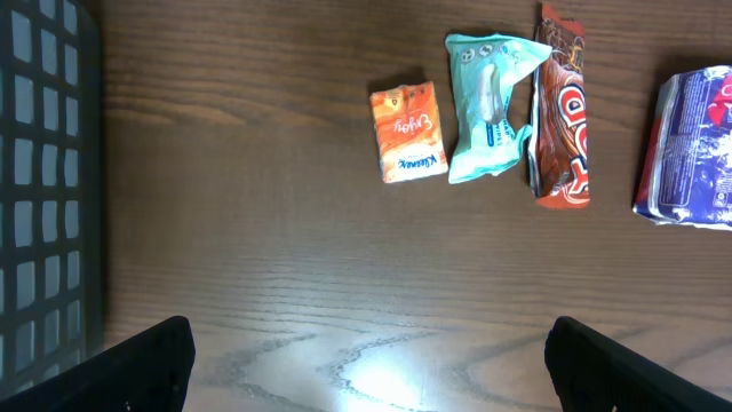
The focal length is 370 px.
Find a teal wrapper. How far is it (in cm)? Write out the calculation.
Pixel: (494, 58)
Edges: (498, 35), (500, 172)
Apparent span = √((500 − 498)² + (172 − 35)²) = 137 px
Physical span ≈ 10.7 cm
Distance = focal length × physical span / apparent span = 370 × 10.7 / 137 = 28.9 cm
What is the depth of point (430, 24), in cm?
32.4
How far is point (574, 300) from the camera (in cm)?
33.6
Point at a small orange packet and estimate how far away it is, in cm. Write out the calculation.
Pixel: (403, 104)
Edges: (400, 86), (416, 177)
Apparent span = √((416 − 400)² + (177 − 86)²) = 92 px
Physical span ≈ 7.5 cm
Distance = focal length × physical span / apparent span = 370 × 7.5 / 92 = 30.2 cm
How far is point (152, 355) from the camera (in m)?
0.082
